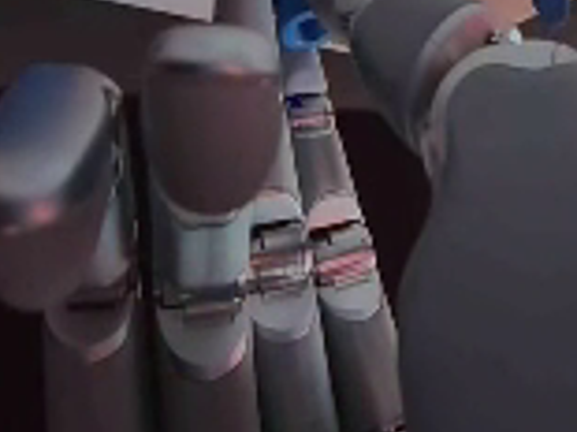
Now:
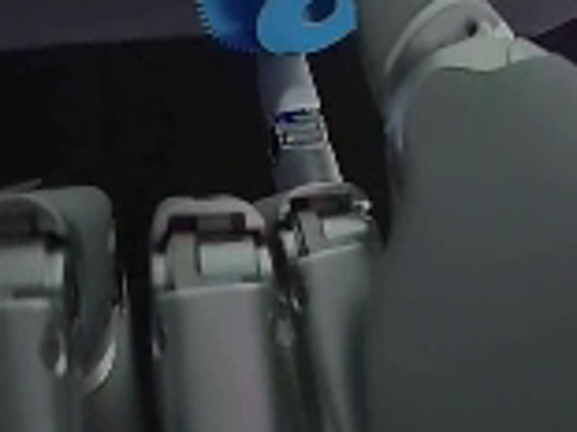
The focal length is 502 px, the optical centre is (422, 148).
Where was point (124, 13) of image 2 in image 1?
[123, 69]
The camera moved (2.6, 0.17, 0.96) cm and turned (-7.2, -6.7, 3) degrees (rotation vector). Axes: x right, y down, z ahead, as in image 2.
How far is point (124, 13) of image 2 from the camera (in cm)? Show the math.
In image 1: (123, 69)
Lens distortion: too large to triangulate
Depth by eye ≈ 22.3 cm
